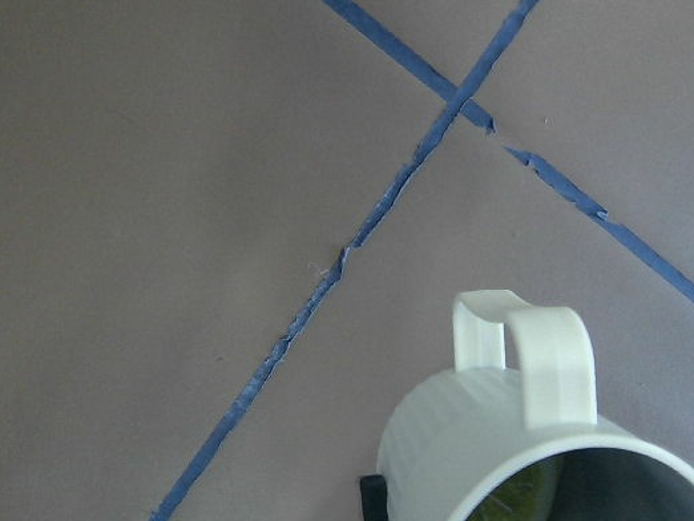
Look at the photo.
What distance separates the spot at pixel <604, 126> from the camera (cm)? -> Approximately 37.3 centimeters.
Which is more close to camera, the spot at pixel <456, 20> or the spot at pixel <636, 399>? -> The spot at pixel <456, 20>.
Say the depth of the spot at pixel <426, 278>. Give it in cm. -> Approximately 37.8 centimeters.
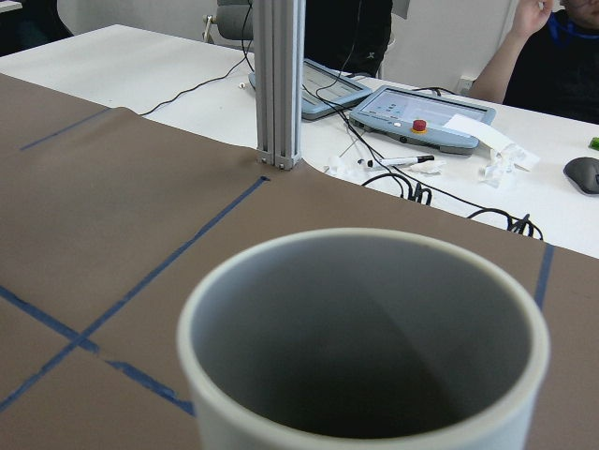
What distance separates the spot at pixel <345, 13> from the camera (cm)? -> Approximately 144.8 centimeters.
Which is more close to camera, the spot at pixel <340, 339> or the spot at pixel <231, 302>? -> The spot at pixel <231, 302>.
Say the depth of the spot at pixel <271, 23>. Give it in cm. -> Approximately 54.6 centimeters.
